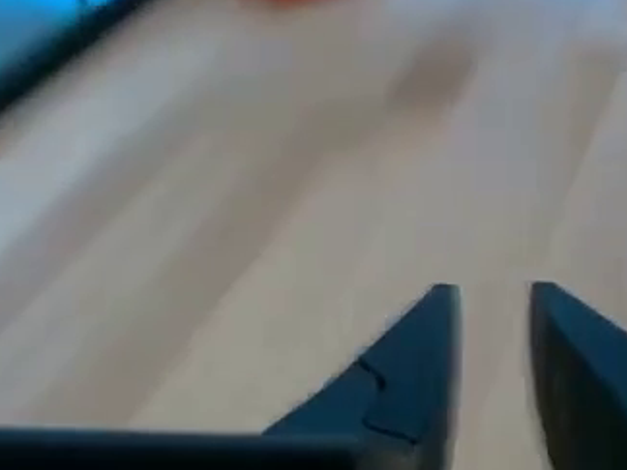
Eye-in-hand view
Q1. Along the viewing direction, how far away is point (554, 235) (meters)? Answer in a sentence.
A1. Its depth is about 0.31 m.

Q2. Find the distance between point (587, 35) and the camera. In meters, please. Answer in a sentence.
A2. It's 0.41 m away.

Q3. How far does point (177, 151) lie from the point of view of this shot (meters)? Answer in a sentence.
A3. Point (177, 151) sits about 0.41 m away.

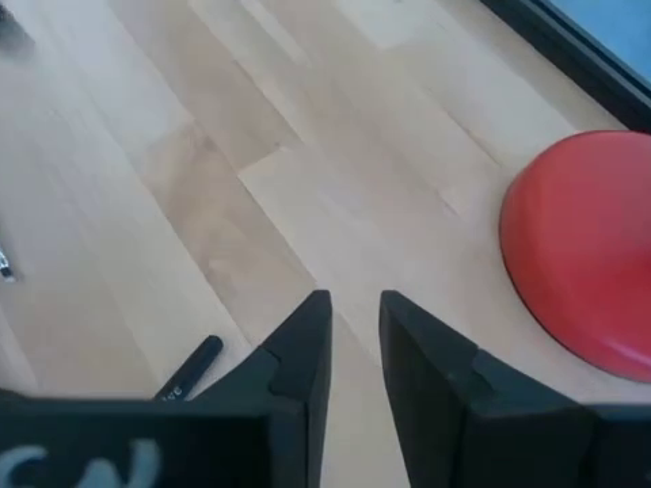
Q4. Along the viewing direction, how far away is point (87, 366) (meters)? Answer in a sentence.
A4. Its depth is about 0.21 m.

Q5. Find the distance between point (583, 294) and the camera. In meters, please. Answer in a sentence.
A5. It's 0.22 m away.

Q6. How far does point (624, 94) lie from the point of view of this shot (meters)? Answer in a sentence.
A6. Point (624, 94) sits about 0.30 m away.

